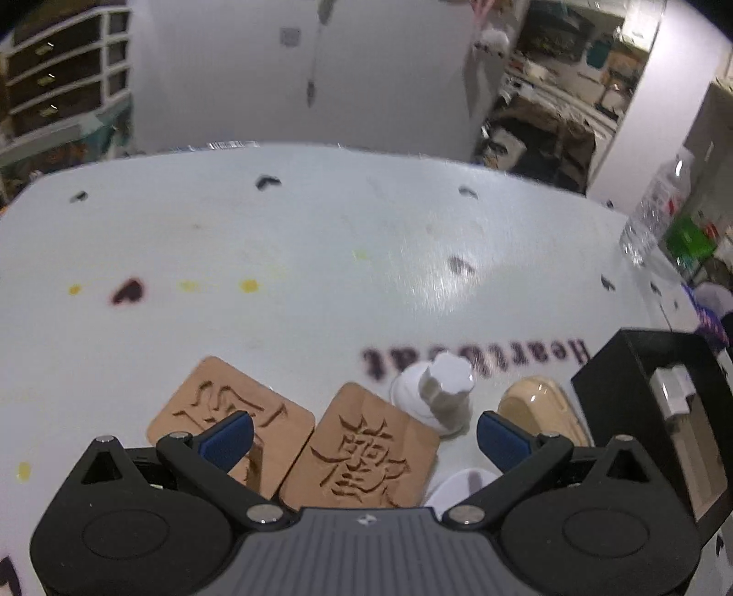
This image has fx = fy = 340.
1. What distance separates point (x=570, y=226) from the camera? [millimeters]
About 444 millimeters.
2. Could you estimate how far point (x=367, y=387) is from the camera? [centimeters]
21.6 centimeters from the camera.
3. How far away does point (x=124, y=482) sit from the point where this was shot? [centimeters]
The depth is 6.0 centimeters.
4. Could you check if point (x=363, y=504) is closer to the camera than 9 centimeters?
No
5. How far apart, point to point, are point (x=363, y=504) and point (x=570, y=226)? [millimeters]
The distance is about 500 millimeters.
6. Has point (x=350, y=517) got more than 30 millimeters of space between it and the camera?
Yes
